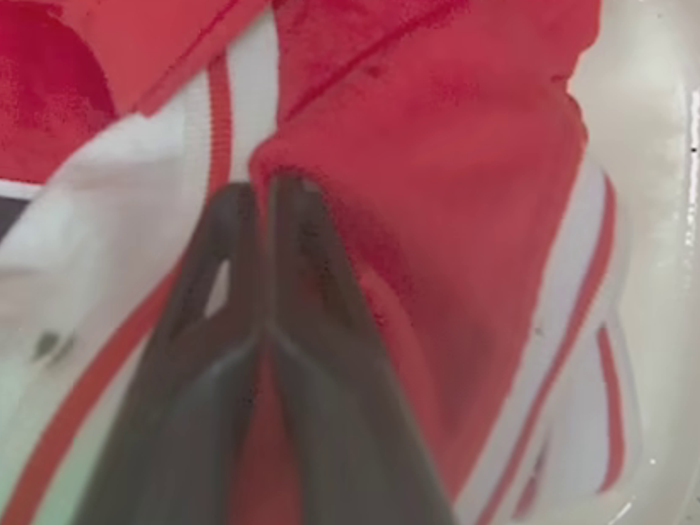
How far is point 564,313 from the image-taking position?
5.80 inches

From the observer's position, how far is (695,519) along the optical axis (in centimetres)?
25.3

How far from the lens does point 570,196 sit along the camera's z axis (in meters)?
0.143

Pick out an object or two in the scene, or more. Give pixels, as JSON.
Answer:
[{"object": "red-and-white fabric", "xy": [395, 75]}]

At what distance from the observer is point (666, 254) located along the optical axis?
0.250m

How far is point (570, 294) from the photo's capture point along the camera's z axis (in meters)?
0.147

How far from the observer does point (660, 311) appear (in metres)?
0.253
